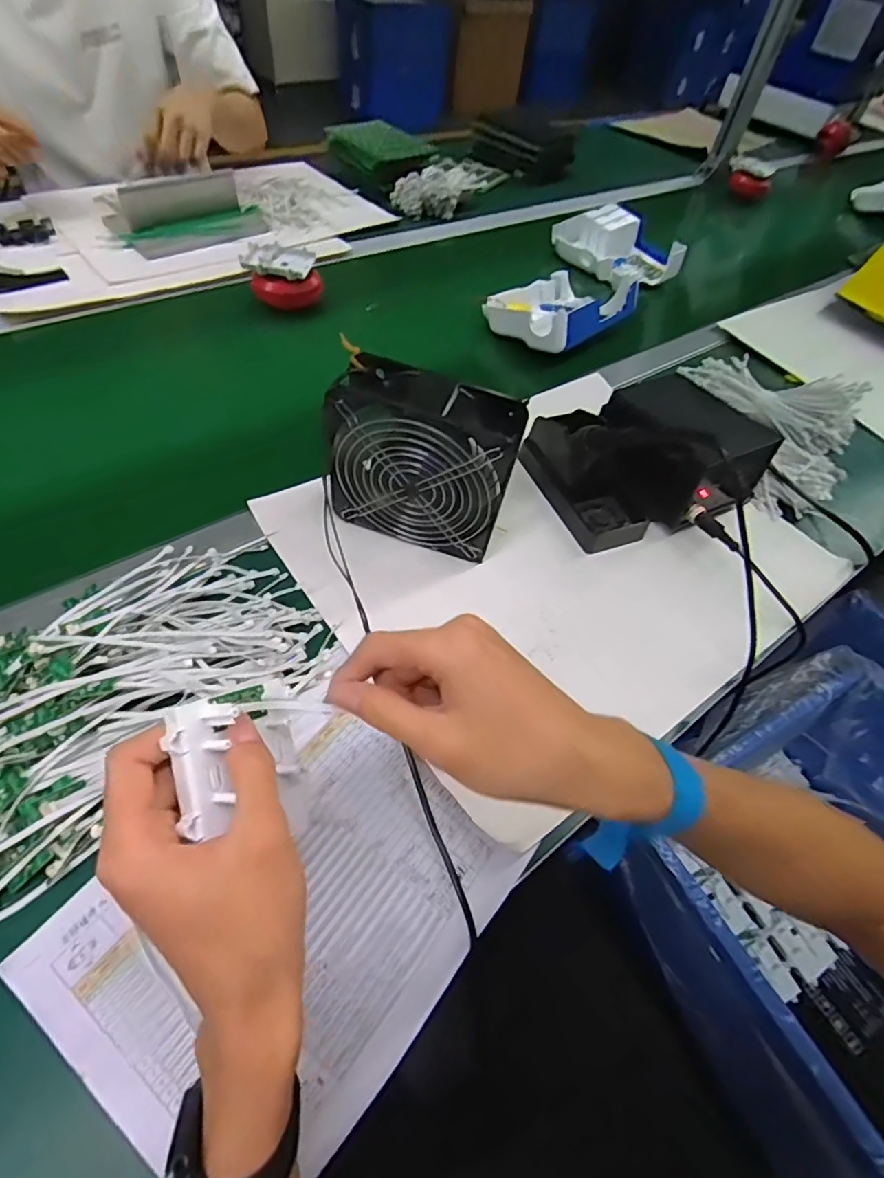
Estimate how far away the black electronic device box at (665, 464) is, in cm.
58.0
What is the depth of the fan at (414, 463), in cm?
47.7
